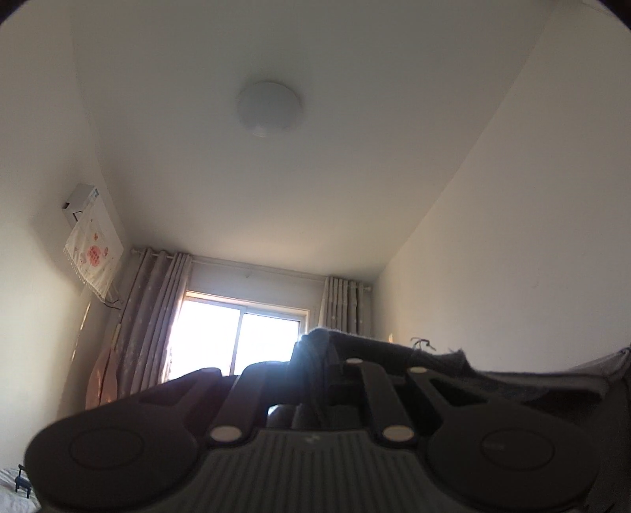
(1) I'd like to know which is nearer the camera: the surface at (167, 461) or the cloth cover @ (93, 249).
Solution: the surface at (167, 461)
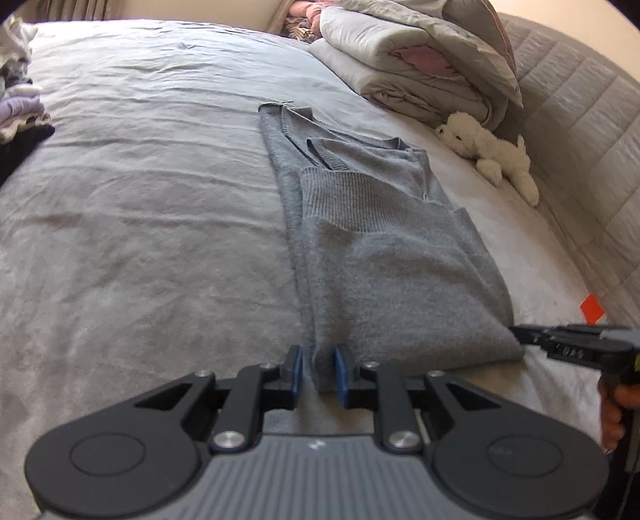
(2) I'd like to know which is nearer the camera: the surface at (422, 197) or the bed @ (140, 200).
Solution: the bed @ (140, 200)
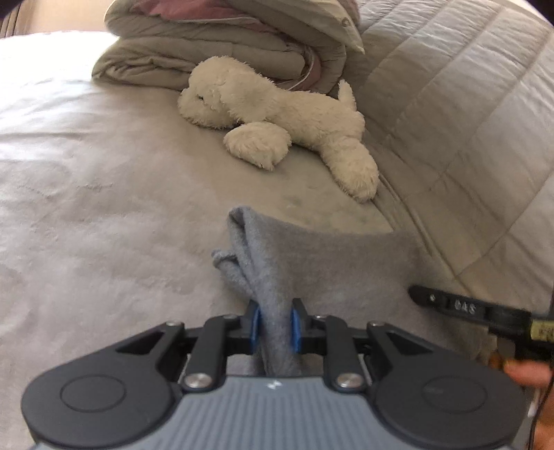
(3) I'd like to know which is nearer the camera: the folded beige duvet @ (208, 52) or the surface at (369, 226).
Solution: the surface at (369, 226)
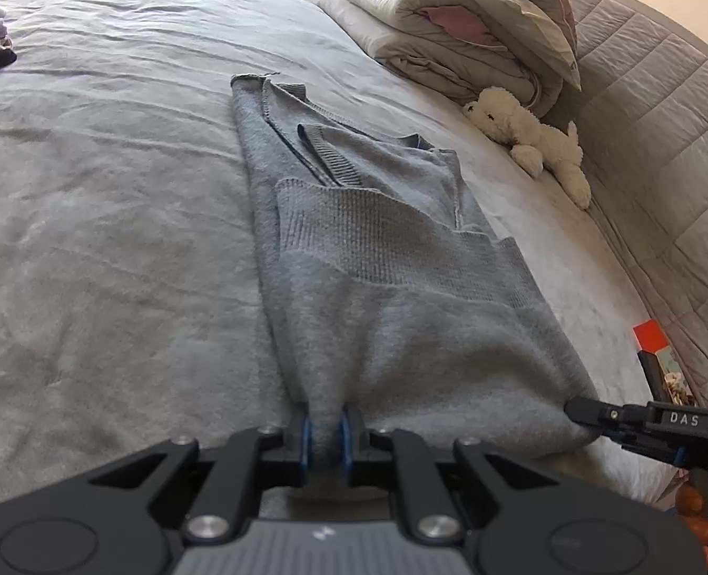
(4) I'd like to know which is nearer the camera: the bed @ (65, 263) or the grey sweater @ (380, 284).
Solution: the bed
